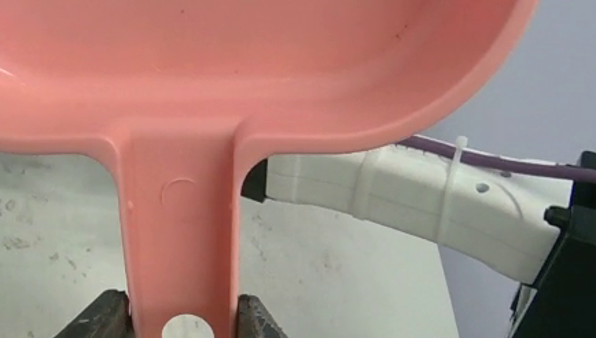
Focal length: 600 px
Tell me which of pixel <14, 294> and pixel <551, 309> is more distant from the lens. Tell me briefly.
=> Probably pixel <14, 294>.
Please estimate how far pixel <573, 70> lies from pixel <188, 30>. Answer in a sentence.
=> That's roughly 32.7 inches.
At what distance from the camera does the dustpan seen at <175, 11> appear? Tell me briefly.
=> About 5.5 inches.
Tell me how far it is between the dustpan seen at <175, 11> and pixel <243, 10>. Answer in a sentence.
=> That's roughly 0.6 inches.
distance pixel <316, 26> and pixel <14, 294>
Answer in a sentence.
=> The distance is about 15.2 inches.
